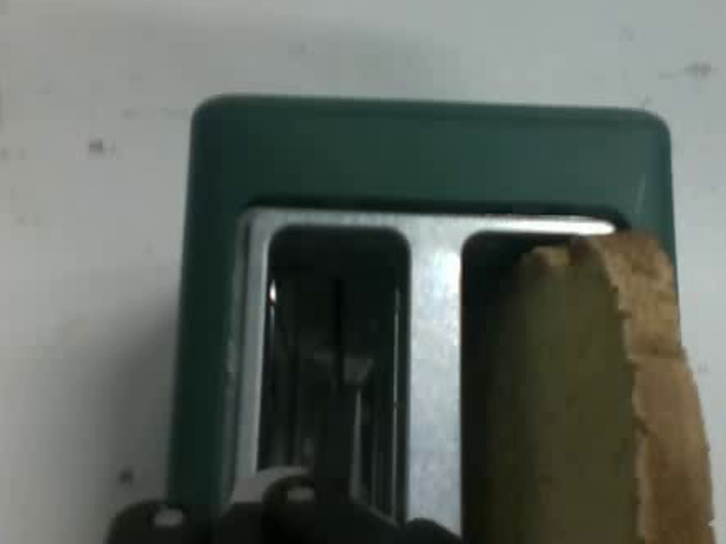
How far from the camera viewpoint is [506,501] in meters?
0.262

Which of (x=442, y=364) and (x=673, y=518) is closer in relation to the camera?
(x=673, y=518)

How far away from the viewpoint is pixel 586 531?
21.7 cm

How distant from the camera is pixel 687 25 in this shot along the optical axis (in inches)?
17.79

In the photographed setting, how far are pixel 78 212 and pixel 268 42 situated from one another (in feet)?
0.364

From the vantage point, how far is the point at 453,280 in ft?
0.829

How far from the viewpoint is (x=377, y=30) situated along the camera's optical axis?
44.8 centimetres

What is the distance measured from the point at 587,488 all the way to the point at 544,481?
2.3cm

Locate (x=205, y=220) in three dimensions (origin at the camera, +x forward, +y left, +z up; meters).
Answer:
(0.257, 0.040, 0.013)

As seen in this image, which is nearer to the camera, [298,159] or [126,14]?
[298,159]

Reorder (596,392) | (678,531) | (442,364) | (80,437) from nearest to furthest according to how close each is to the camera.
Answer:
(678,531)
(596,392)
(442,364)
(80,437)

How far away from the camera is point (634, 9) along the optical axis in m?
0.453

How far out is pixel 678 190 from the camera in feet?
1.414

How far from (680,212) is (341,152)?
221 mm

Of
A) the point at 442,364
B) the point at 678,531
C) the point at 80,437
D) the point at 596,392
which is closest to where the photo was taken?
the point at 678,531

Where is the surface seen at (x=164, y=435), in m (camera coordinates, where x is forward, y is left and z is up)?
(0.401, 0.078, -0.064)

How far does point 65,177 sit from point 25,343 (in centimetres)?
7.1

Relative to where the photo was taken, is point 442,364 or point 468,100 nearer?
point 442,364

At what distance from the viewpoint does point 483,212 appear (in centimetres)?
25.8

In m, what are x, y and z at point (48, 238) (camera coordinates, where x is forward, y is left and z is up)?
(0.420, 0.129, 0.014)

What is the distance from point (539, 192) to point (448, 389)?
5.7cm

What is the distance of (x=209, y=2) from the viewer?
449 millimetres
